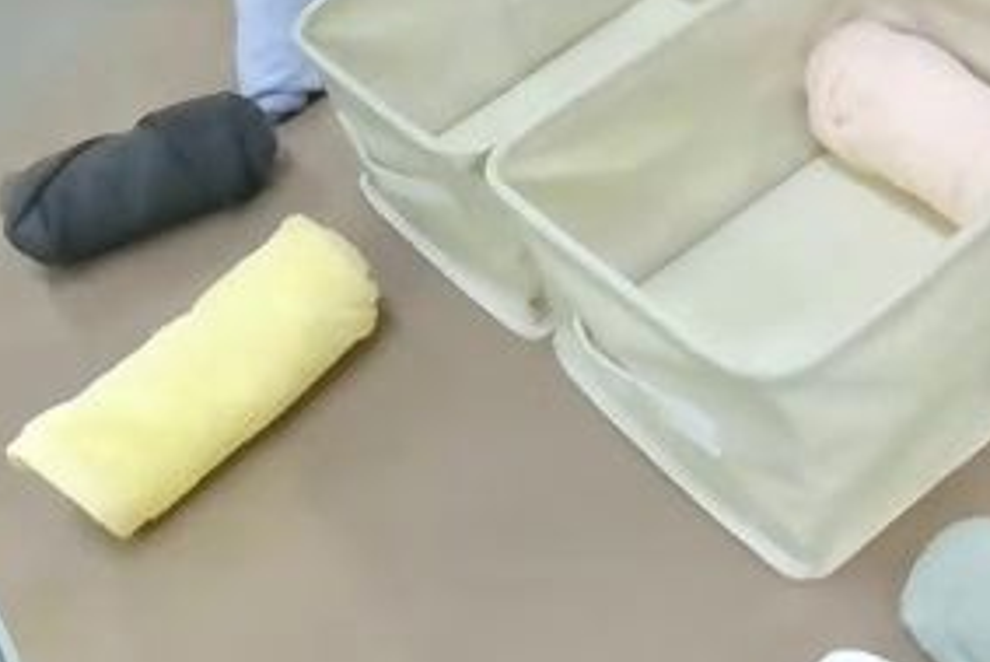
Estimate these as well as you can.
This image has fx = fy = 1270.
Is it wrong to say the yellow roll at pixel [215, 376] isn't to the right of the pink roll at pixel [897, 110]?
no
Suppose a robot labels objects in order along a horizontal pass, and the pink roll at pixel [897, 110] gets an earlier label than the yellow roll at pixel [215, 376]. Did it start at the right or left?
right
